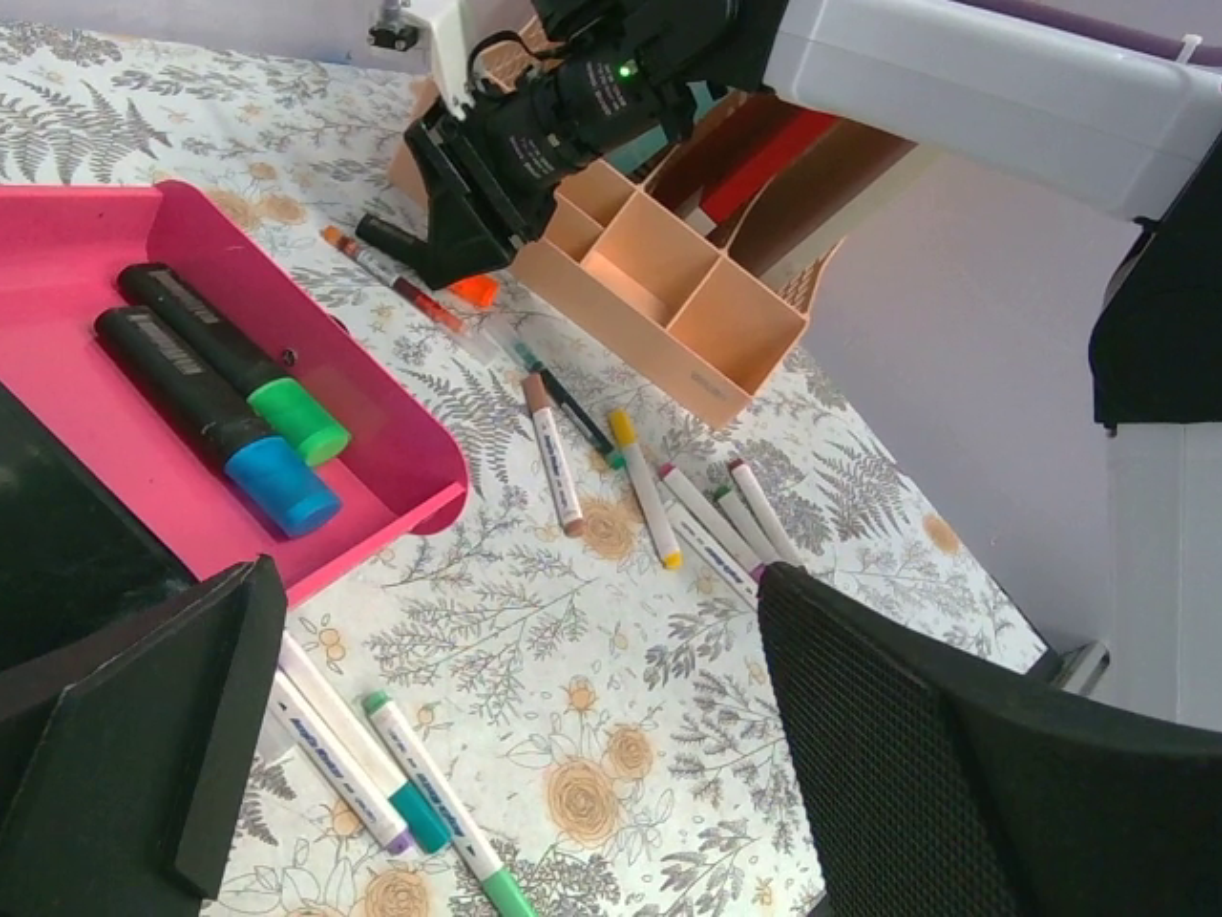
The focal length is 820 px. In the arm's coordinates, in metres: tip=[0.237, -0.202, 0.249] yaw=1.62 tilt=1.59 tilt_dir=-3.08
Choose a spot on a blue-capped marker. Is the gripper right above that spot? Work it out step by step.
Blue-capped marker: at (193, 400)
Going straight down, the gripper lands at: (231, 888)
Gap right in the picture ≈ -0.066 m
Gap up in the picture ≈ 0.114 m
Picture right, in the arm's axes = (cos(yaw), sin(yaw)) = (cos(1.62), sin(1.62)) = (-0.049, 0.999)
Picture up, in the arm's axes = (-sin(yaw), cos(yaw)) = (-0.999, -0.049)
Move = gap right × picture right + gap up × picture up = -0.066 × (-0.049, 0.999) + 0.114 × (-0.999, -0.049) = (-0.111, -0.072) m
New position = tip + move = (0.237, -0.202) + (-0.111, -0.072) = (0.126, -0.274) m
Length of the move = √((-0.111)² + (-0.072)²) = 0.132 m
Lined up (within 0.02 m)? 0.132 ≥ 0.02, so no
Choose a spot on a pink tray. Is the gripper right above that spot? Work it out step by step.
Pink tray: at (8, 256)
Going straight down, the gripper lands at: (231, 888)
Gap right in the picture ≈ -0.138 m
Gap up in the picture ≈ 0.152 m
Picture right, in the arm's axes = (cos(yaw), sin(yaw)) = (cos(1.62), sin(1.62)) = (-0.049, 0.999)
Picture up, in the arm's axes = (-sin(yaw), cos(yaw)) = (-0.999, -0.049)
Move = gap right × picture right + gap up × picture up = -0.138 × (-0.049, 0.999) + 0.152 × (-0.999, -0.049) = (-0.145, -0.145) m
New position = tip + move = (0.237, -0.202) + (-0.145, -0.145) = (0.092, -0.347) m
Length of the move = √((-0.145)² + (-0.145)²) = 0.205 m
Lined up (within 0.02 m)? 0.205 ≥ 0.02, so no
